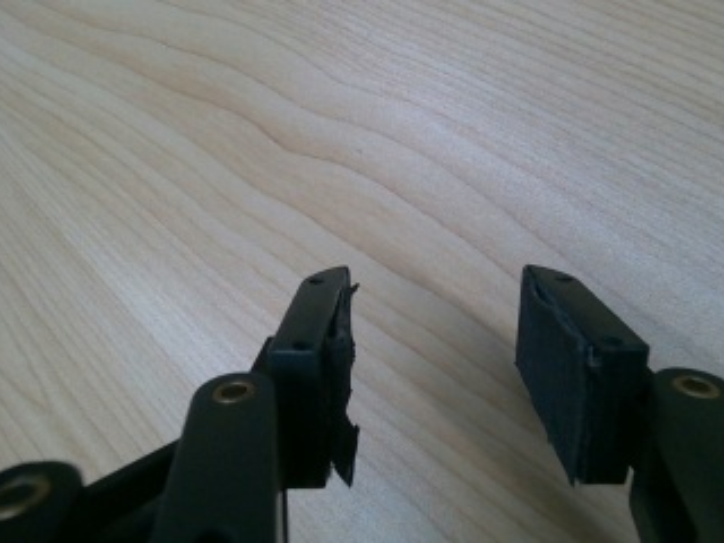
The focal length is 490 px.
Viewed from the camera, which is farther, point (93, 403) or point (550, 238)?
point (93, 403)

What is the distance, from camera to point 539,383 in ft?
0.292

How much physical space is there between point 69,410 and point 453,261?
12.2 centimetres

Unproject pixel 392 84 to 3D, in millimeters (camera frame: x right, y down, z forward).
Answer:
(10, -58, 152)

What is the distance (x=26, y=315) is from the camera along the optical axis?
6.53 inches

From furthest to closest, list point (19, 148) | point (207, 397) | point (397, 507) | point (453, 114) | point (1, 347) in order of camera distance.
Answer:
point (19, 148) > point (1, 347) > point (453, 114) > point (397, 507) > point (207, 397)

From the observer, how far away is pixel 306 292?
90mm

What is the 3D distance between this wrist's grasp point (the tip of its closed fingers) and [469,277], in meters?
0.024

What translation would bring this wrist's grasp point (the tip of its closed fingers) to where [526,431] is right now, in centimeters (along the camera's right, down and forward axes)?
(2.3, 3.0, 0.5)

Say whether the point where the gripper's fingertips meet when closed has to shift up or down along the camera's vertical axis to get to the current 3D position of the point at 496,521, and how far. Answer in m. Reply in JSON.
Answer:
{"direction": "down", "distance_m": 0.050}

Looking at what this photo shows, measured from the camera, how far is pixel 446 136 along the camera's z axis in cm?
14.2

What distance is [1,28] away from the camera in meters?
0.210

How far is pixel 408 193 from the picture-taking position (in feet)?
0.463

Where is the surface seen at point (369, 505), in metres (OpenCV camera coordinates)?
(0.002, 0.058, 0.122)

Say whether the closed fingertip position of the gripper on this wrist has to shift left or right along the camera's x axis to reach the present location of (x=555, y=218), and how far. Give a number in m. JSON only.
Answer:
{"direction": "right", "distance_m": 0.035}

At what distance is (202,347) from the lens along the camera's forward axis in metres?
0.145

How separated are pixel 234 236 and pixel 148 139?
0.052 m

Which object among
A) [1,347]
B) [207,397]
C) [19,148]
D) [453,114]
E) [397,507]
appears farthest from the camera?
[19,148]

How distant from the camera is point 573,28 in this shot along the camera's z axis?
14.0 cm

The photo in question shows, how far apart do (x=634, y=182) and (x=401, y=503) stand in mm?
102

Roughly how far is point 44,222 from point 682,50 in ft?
0.680

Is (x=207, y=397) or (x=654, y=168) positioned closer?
(x=207, y=397)

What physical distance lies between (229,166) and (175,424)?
0.080m

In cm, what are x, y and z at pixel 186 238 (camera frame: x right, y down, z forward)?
(-5.4, -1.0, 15.7)

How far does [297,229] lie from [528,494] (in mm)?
94

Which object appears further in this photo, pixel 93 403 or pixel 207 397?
pixel 93 403

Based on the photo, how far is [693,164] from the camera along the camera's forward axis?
0.122m
